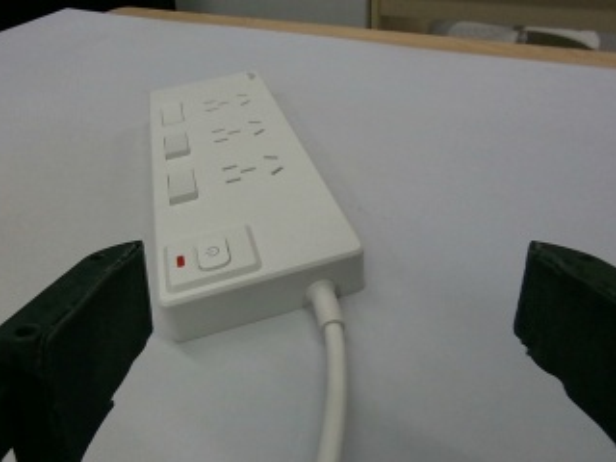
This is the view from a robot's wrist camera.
Input: Answer this for the image: the surface at (164, 262) closer to the camera than the surface at (486, 135)?
Output: Yes
Input: I want to know how far the white power strip at pixel (237, 197) is from the camera. Report lengths in centimetres. Round it.
Output: 20
Input: Check whether the distance from the camera to the power button at pixel (212, 255) is below 6.9 centimeters.
Output: No
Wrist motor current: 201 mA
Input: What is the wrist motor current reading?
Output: 201 mA
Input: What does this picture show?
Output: A white power strip with its cord lies on a pale tabletop, between two dark gripper fingers.
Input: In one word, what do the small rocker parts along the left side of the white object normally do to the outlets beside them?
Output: Switch
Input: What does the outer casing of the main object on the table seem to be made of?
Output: White plastic
Input: Give me the range from the camera to the surface at (102, 37). Report lengths in centimetres. Round it.
Output: 51
